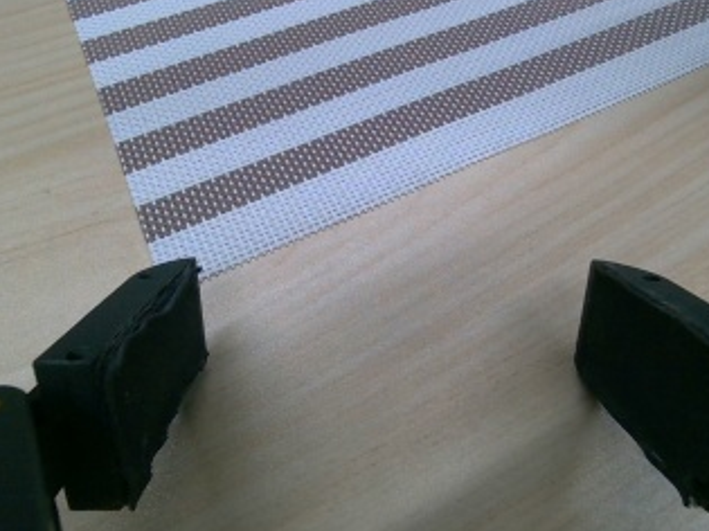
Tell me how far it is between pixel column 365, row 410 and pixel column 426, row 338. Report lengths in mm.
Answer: 20 millimetres
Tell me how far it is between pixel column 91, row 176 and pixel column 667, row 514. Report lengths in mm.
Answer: 148 millimetres
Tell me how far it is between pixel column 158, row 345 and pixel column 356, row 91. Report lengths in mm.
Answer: 97 millimetres
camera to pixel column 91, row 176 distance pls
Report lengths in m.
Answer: 0.125 metres
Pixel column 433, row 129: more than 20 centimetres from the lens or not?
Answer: Nope
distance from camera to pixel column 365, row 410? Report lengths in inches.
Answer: 3.9 inches
